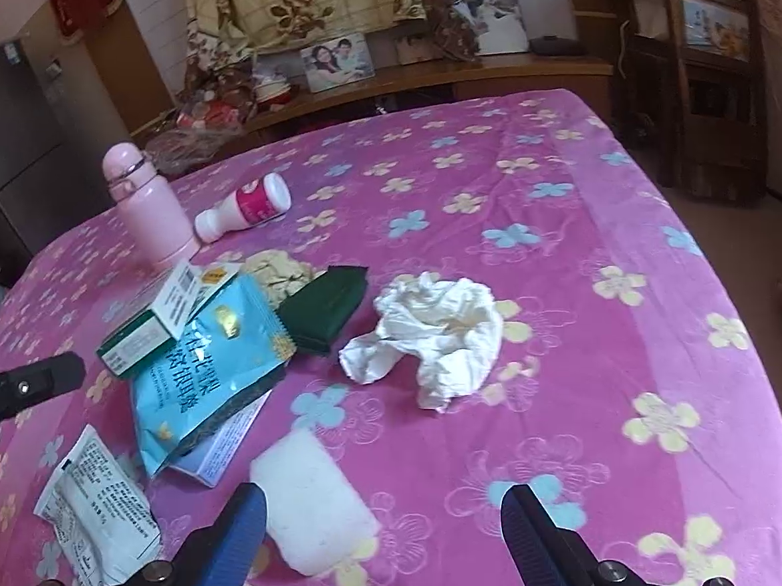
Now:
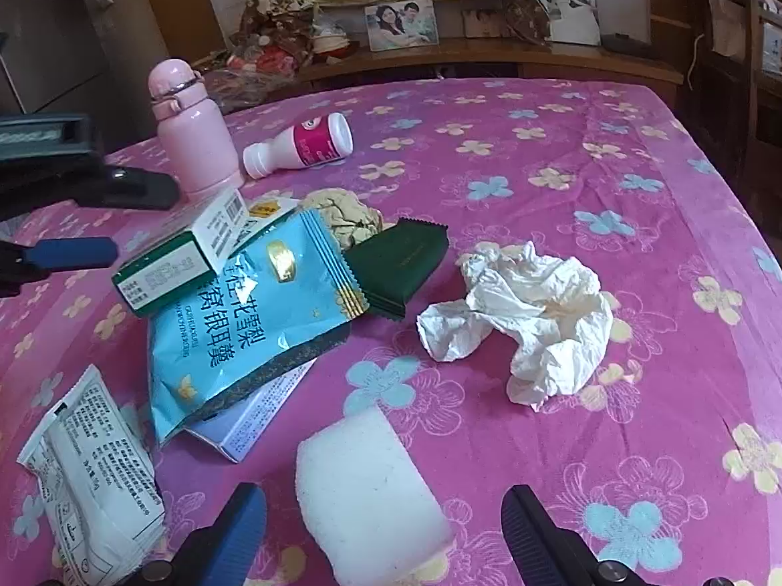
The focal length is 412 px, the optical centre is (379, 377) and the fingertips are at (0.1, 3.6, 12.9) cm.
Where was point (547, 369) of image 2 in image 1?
[439, 377]
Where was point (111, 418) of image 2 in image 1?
[110, 466]
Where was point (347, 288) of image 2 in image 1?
[278, 337]
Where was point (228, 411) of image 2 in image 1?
[200, 446]
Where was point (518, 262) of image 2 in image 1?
[417, 292]
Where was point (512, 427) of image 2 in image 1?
[423, 428]
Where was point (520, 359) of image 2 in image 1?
[424, 372]
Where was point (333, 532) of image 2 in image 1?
[280, 527]
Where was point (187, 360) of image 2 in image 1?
[163, 410]
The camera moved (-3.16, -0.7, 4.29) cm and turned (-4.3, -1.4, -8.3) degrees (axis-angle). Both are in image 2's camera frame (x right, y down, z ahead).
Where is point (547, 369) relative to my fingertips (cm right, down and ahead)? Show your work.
Same point in image 1: (439, 377)
Lens distortion: too large to triangulate
Estimated depth ≈ 15.2 cm
Right of the camera ≈ 6.5 cm
Down from the camera ≈ -0.3 cm
From the fingertips = (right, down, depth) - fingertips = (6.5, -0.3, 15.2) - (0.1, 3.6, 12.9) = (6.4, -3.9, 2.3) cm
Between the fingers? no
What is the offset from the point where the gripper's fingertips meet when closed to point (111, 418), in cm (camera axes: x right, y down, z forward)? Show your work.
Same point in image 1: (110, 466)
Lens distortion: too large to triangulate
Estimated depth ≈ 19.8 cm
Right of the camera ≈ -15.3 cm
Down from the camera ≈ 2.3 cm
From the fingertips = (right, down, depth) - fingertips = (-15.3, 2.3, 19.8) - (0.1, 3.6, 12.9) = (-15.4, -1.3, 6.9) cm
Between the fingers? no
